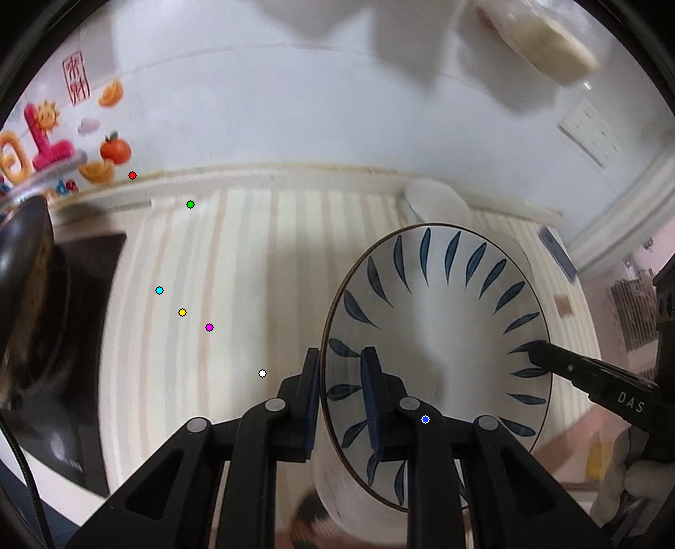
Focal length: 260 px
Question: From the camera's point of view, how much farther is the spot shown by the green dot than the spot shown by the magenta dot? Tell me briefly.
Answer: Roughly 0.066 m farther from the camera.

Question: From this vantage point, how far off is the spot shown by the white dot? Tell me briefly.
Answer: It's about 0.272 m away.

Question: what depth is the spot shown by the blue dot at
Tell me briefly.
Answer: Maybe 0.069 m.

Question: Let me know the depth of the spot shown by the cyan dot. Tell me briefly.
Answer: Depth: 0.286 m.

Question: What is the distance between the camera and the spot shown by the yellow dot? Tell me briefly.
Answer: About 0.282 m from the camera.

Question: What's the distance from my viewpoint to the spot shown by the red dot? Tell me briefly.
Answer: Roughly 0.293 m.

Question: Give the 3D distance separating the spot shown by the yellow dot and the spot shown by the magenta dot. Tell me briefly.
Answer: Estimated: 0.044 m.

